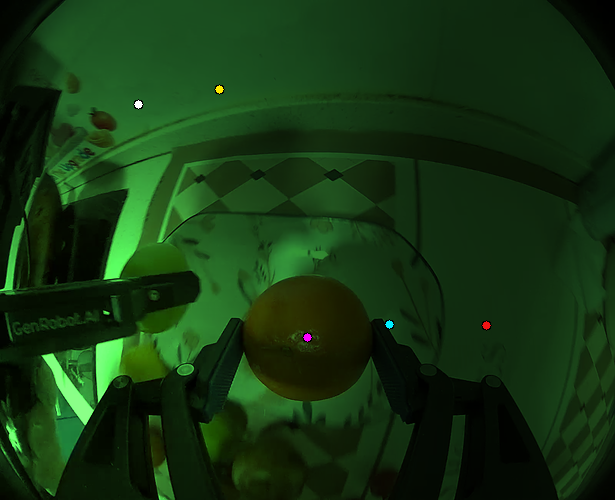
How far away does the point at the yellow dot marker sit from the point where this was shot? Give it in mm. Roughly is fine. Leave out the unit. 212
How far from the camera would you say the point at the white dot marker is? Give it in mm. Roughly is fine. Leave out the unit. 216
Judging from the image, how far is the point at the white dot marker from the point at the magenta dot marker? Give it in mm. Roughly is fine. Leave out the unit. 369
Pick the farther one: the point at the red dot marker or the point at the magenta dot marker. point at the red dot marker
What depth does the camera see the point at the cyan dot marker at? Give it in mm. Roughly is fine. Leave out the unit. 166
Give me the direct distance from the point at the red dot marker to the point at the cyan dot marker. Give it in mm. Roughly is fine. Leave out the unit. 91
